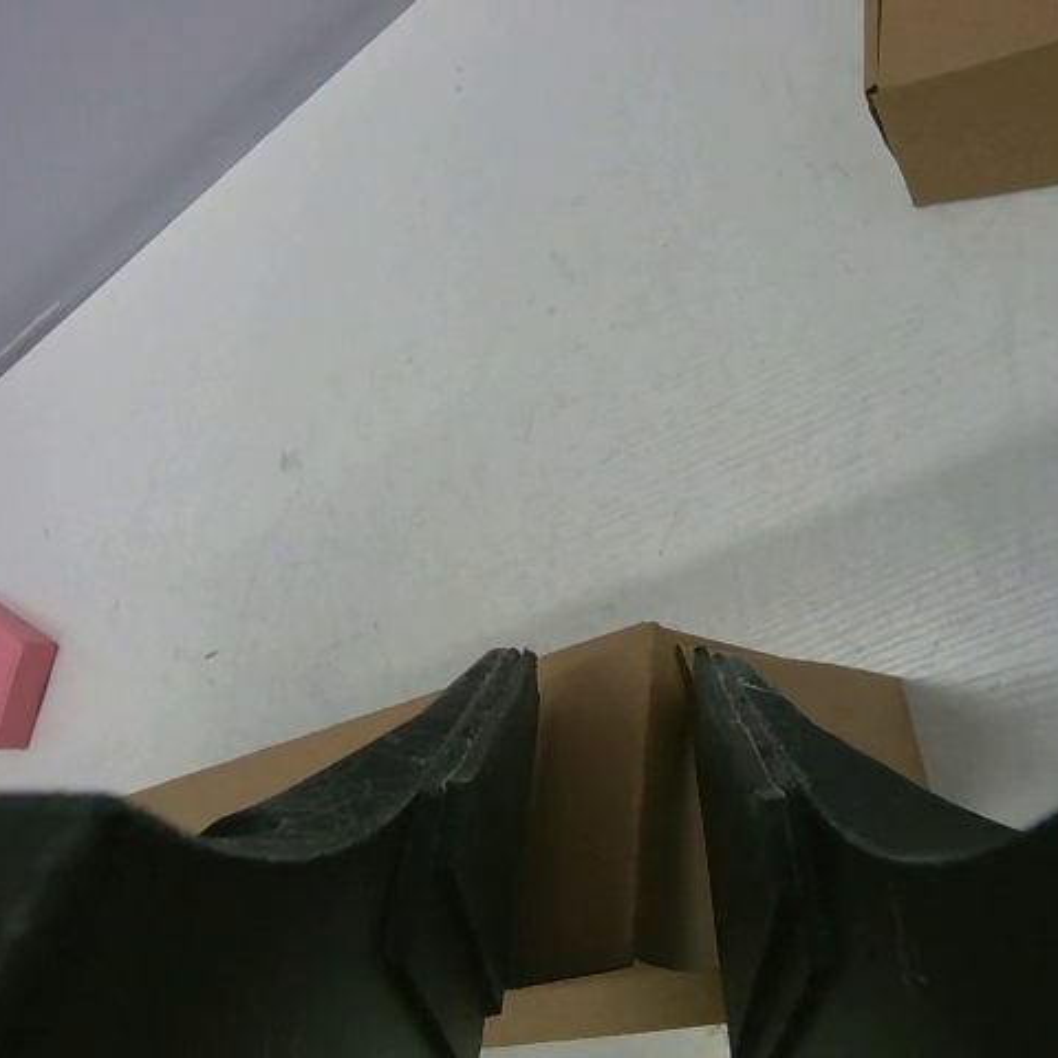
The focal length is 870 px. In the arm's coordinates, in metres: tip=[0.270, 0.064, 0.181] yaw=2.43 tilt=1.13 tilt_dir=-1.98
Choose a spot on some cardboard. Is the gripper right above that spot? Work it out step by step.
Cardboard: at (999, 98)
Going straight down, the gripper lands at: (620, 636)
Error right in the image ~ 0.055 m
Error up in the image ~ 0.180 m
Image right, in the arm's axes = (cos(yaw), sin(yaw)) = (cos(2.43), sin(2.43)) = (-0.757, 0.653)
Image up, in the arm's axes = (-sin(yaw), cos(yaw)) = (-0.653, -0.757)
Move = error right * image right + error up * image up = 0.055 * (-0.757, 0.653) + 0.180 * (-0.653, -0.757) = (-0.159, -0.100) m
Target = tip + move = (0.270, 0.064) + (-0.159, -0.100) = (0.111, -0.036) m
Distance to move = sqrt((-0.159)**2 + (-0.100)**2) = 0.188 m
Lined up (within 0.02 m)? 0.188 >= 0.02, so no
